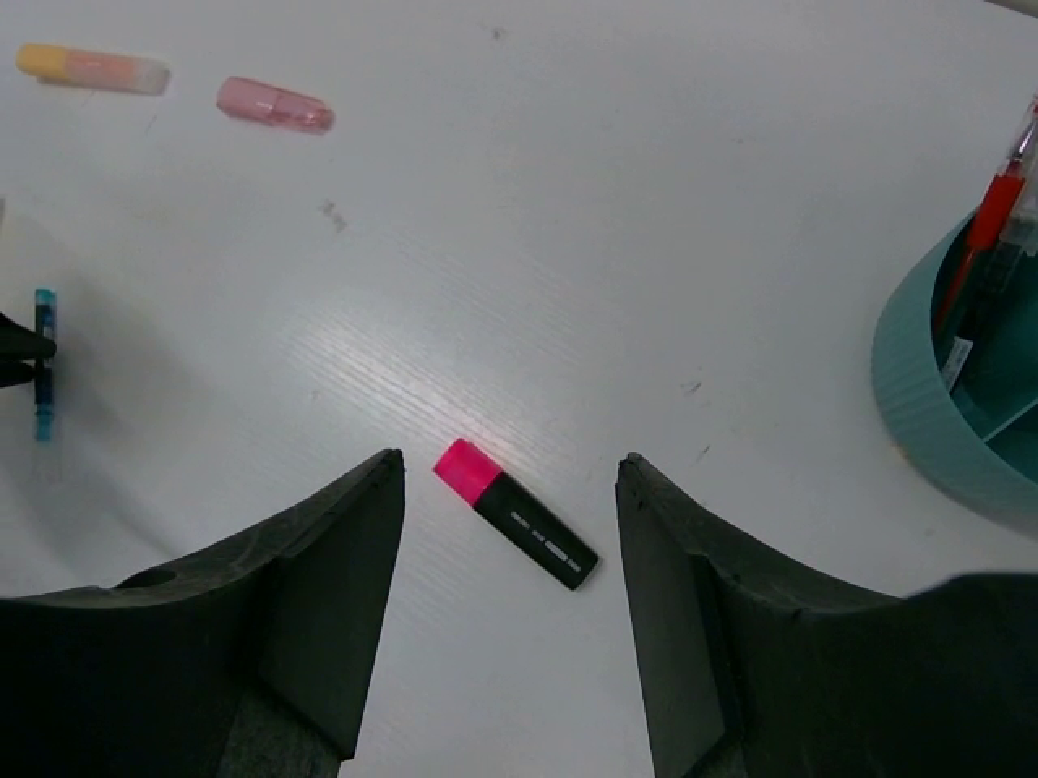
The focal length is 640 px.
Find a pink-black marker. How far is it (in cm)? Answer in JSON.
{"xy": [495, 495], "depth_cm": 35.5}
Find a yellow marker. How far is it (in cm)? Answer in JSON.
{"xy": [52, 64], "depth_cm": 47.8}
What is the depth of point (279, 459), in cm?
39.7
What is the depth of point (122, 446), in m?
0.42
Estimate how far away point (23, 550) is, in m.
0.41
